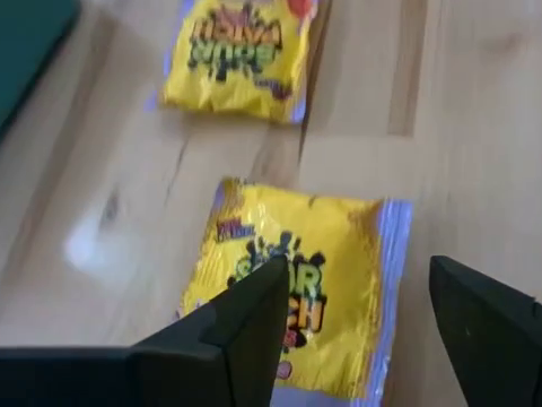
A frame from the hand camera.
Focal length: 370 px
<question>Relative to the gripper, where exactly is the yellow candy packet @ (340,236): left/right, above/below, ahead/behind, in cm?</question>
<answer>left 0.6, then up 0.6, then forward 1.2</answer>
